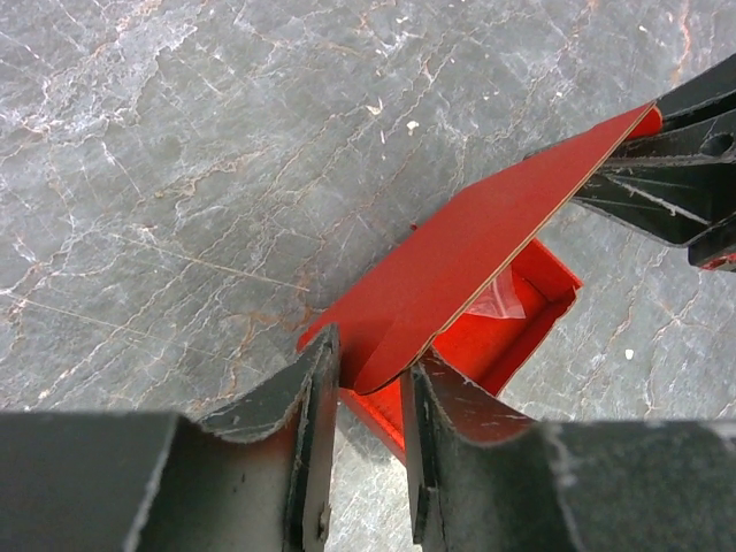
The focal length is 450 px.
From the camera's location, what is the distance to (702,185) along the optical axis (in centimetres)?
17.6

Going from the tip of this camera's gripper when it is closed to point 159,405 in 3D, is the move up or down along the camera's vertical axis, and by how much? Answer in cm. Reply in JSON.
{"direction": "down", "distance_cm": 3.5}

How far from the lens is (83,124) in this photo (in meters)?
0.21

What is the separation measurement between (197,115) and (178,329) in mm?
108

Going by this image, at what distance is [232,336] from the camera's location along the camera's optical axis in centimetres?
20.8

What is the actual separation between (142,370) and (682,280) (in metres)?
0.36

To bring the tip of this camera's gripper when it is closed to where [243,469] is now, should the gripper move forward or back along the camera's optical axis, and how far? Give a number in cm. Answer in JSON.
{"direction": "back", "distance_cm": 10.2}

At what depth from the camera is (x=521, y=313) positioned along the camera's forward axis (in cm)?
25.1

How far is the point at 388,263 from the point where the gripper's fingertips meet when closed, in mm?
68

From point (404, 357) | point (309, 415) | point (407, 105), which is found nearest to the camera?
point (309, 415)

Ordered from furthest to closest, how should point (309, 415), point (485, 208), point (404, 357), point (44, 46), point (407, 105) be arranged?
1. point (407, 105)
2. point (44, 46)
3. point (485, 208)
4. point (404, 357)
5. point (309, 415)

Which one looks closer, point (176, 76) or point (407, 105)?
point (176, 76)

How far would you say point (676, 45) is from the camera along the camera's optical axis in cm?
40.0

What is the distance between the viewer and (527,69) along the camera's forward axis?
321 mm

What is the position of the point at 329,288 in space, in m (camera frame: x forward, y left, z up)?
(0.230, 0.023, -0.006)

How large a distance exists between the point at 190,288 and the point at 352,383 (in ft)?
0.37

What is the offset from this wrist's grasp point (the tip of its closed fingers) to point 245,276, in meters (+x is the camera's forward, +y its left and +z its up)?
(0.067, 0.060, 0.020)

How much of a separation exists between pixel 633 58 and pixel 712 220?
0.26 meters

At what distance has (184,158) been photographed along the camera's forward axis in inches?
8.62

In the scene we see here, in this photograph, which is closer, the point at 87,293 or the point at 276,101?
the point at 87,293

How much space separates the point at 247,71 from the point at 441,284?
0.17m

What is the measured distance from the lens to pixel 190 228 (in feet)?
0.70

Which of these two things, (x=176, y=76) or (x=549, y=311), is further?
(x=549, y=311)

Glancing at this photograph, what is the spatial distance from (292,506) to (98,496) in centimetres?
3.9

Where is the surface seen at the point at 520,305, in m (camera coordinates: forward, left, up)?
(0.251, -0.081, -0.016)

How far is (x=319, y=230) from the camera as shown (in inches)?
9.27

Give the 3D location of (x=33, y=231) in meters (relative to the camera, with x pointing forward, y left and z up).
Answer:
(0.189, 0.145, 0.019)
